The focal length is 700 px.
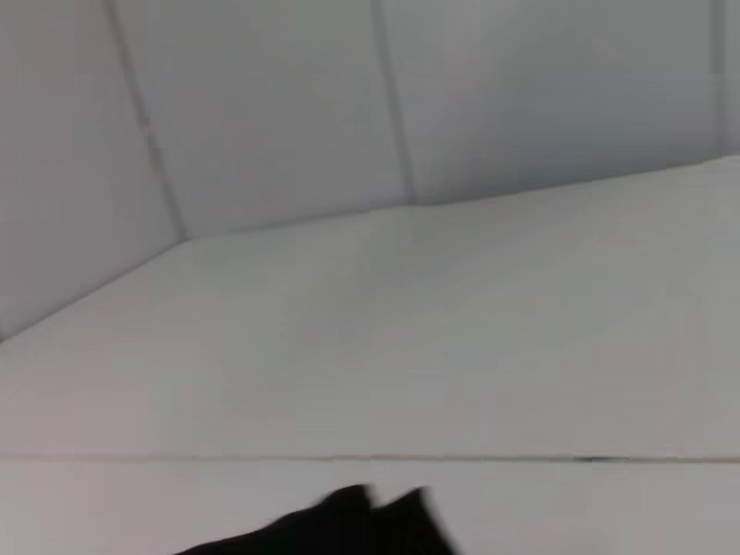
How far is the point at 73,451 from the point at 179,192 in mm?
661

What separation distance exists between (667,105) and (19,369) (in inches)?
30.48

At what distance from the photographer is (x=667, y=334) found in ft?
1.498

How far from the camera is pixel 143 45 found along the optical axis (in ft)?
3.410

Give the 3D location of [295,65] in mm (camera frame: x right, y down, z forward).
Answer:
(-112, -293, 962)

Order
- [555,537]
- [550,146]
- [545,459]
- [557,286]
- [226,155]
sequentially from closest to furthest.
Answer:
1. [555,537]
2. [545,459]
3. [557,286]
4. [550,146]
5. [226,155]

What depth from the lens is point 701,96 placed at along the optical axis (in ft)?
2.615

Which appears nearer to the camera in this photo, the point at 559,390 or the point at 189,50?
the point at 559,390

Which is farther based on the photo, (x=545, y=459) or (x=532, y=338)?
(x=532, y=338)

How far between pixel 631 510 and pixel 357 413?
0.640 feet

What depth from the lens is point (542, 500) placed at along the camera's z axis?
0.333 meters

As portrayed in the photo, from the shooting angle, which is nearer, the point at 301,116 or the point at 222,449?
the point at 222,449

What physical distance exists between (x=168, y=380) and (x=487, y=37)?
550 mm

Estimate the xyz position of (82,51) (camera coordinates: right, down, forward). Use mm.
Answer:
(-401, -312, 965)

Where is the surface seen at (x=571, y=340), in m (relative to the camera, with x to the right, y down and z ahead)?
(0.133, 0.042, 0.481)

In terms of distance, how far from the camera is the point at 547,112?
33.98 inches

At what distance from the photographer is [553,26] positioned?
2.692 ft

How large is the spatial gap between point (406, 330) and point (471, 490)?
23.4cm

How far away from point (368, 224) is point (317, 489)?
60.8cm

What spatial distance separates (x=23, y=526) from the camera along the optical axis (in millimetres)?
436

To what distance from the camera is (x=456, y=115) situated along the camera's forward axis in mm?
905

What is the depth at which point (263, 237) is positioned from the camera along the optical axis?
3.482ft

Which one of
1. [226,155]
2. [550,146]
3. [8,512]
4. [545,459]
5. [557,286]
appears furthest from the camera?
[226,155]
